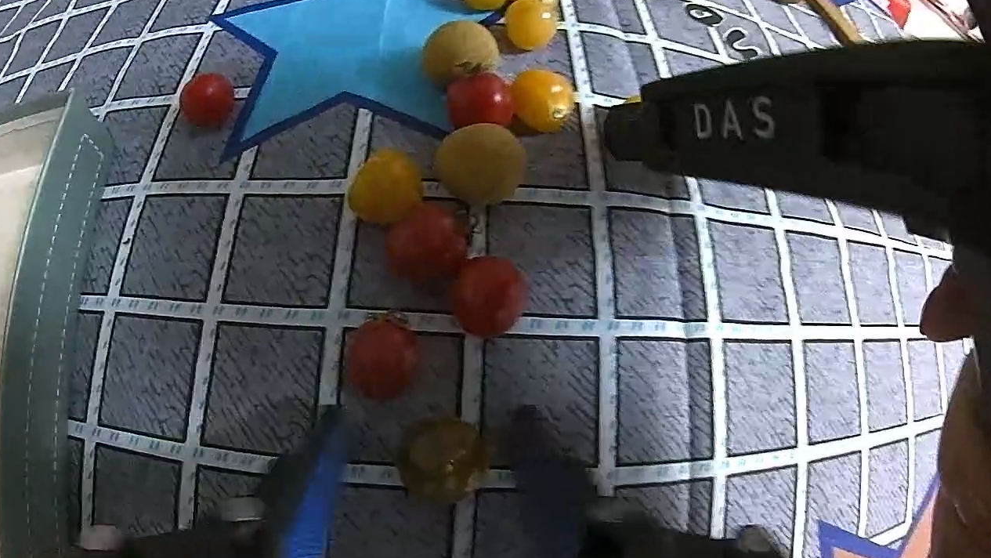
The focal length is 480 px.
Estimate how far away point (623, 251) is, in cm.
14.5
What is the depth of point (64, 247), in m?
0.13
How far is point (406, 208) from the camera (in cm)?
13.6
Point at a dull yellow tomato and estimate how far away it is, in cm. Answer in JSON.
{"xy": [443, 458], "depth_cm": 11.0}
